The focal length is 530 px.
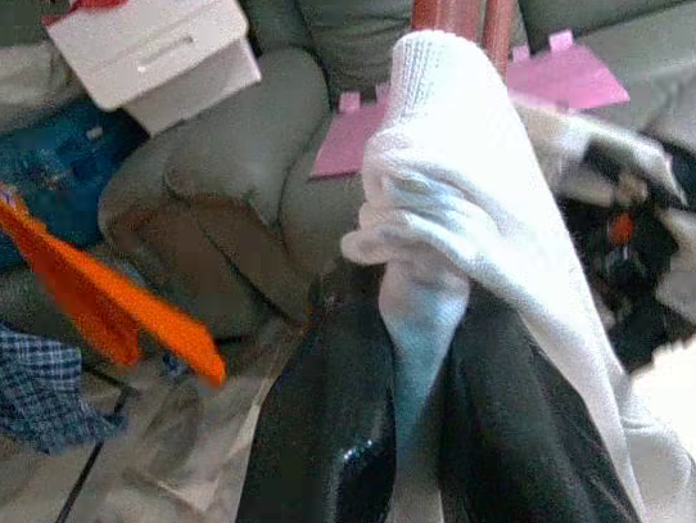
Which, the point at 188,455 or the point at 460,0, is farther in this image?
the point at 188,455

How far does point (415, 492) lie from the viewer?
0.07 meters

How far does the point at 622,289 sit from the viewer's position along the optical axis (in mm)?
232

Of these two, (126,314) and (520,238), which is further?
(126,314)

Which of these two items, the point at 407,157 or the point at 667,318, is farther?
the point at 667,318

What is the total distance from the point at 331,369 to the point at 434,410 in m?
0.02

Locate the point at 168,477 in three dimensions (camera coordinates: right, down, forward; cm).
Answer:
(-38.8, 46.8, 114.8)

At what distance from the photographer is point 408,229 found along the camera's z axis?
0.07m

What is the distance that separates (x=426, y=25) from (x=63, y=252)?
2.997 feet

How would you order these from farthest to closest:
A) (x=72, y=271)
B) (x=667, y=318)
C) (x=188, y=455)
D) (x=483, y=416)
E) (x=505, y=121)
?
(x=188, y=455) > (x=72, y=271) > (x=667, y=318) > (x=505, y=121) > (x=483, y=416)

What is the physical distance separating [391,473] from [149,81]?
117.8cm

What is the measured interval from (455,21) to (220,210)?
3.204 feet

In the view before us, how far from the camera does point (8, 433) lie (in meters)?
0.88

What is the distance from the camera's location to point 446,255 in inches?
2.74

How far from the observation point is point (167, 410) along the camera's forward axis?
4.220 ft

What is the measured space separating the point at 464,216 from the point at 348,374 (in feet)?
0.09

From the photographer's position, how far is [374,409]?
61 mm

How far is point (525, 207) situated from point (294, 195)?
0.94 meters

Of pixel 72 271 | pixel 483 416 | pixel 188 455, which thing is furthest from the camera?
pixel 188 455

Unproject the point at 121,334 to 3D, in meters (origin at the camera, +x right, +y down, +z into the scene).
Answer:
(-0.413, 0.134, 0.967)

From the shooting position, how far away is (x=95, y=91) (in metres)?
1.08

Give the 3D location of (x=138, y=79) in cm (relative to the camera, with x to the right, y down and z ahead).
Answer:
(-43.5, -37.8, 108.4)

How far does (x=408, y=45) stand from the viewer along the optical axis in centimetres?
8.5
